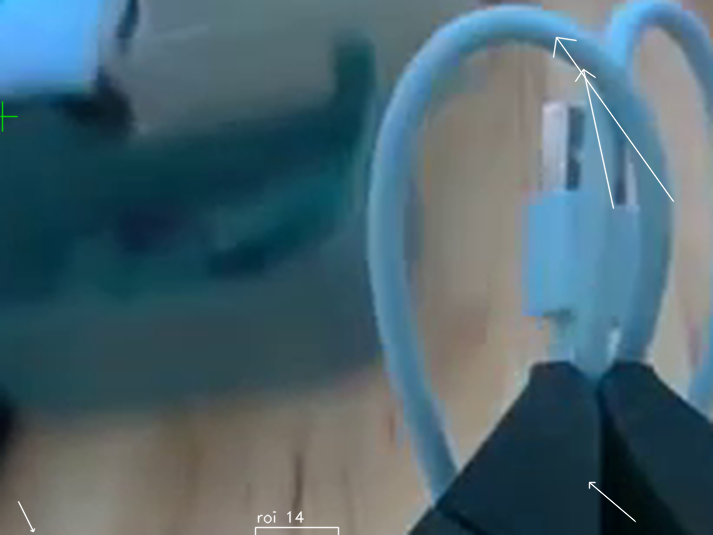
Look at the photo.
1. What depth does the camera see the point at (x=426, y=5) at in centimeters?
Approx. 52.2 centimetres
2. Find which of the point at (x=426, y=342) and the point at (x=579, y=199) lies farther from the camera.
The point at (x=426, y=342)
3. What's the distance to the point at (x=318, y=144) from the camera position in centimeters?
Approx. 52.5 centimetres
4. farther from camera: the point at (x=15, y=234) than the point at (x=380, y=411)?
Yes
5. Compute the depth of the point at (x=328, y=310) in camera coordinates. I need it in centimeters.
Approx. 43.0 centimetres
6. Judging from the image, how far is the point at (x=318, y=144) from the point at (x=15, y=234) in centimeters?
Approx. 15.1 centimetres
